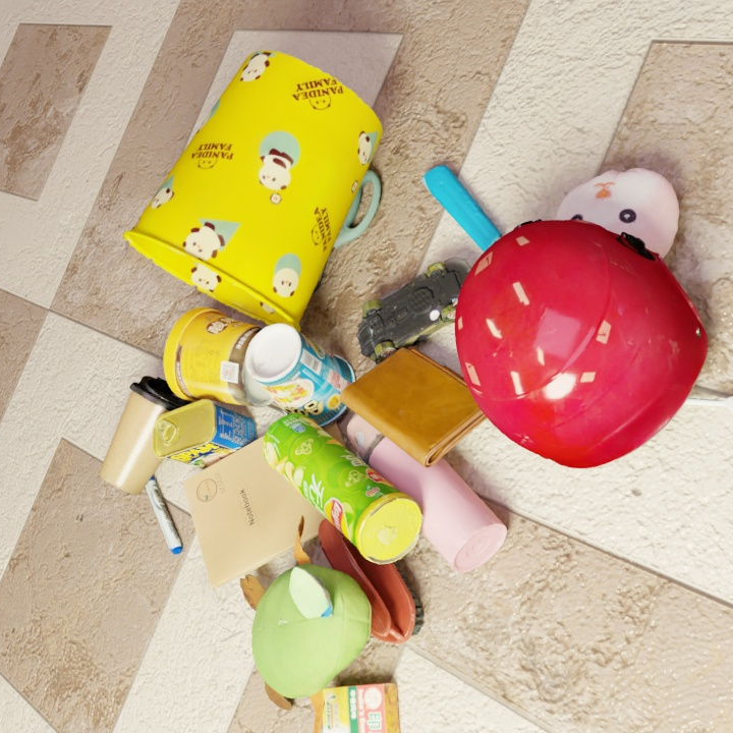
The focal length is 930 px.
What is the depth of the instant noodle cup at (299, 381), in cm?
105.0
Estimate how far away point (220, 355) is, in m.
1.08
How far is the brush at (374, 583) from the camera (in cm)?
94.7
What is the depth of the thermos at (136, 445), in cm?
120.1
